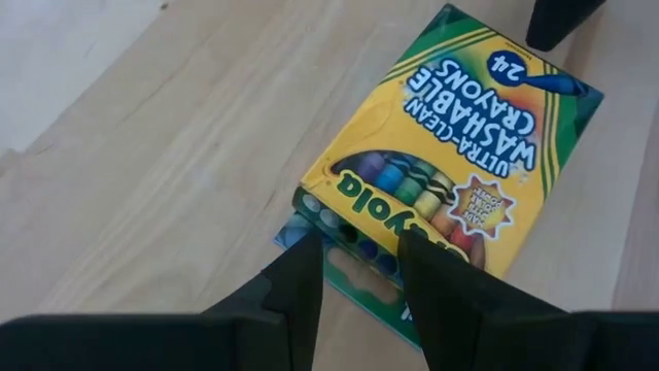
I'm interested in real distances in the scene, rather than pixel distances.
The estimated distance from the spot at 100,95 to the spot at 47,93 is 2.2 cm.
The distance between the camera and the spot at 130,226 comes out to 13.0 cm.
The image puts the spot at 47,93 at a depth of 14.4 cm.
